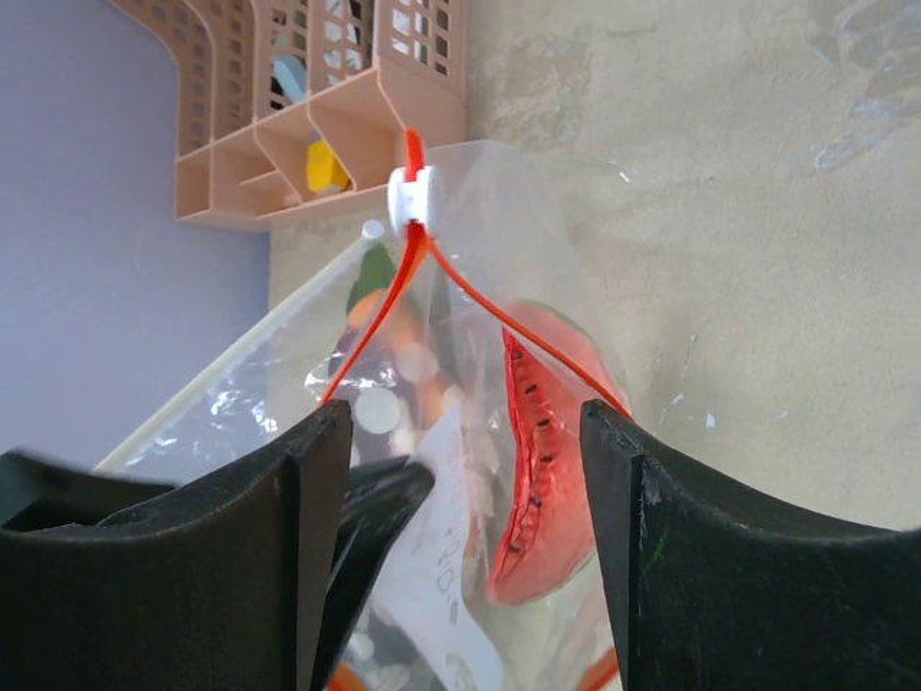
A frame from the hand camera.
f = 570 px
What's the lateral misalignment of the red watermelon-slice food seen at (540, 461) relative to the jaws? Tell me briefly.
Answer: My estimate is 3.4 cm right.
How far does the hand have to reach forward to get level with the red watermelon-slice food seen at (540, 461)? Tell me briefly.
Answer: 4.4 cm forward.
